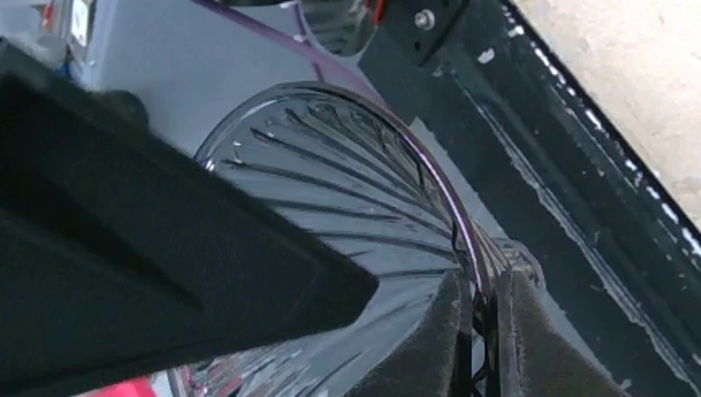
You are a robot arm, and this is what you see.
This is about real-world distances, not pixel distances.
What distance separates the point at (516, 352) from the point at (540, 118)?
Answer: Approximately 357 mm.
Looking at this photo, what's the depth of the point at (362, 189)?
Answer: That's 181 mm.
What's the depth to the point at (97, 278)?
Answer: 137 mm from the camera.
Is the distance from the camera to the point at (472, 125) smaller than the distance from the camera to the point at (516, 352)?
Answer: no
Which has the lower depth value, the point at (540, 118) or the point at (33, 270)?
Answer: Going with the point at (33, 270).
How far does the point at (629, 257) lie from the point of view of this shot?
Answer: Approximately 404 mm.
